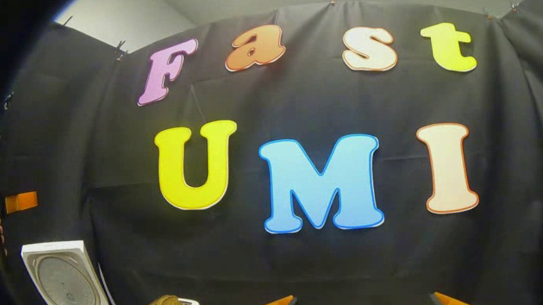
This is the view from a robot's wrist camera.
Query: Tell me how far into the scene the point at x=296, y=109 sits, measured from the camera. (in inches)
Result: ~30.7 inches
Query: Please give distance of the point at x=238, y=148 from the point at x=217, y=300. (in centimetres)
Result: ~57.4 centimetres
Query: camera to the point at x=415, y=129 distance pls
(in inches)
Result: ~26.5 inches
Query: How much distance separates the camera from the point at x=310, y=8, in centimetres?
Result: ~91.9 centimetres
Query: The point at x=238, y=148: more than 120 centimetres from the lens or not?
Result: no
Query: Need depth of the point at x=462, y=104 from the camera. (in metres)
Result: ~0.650 metres
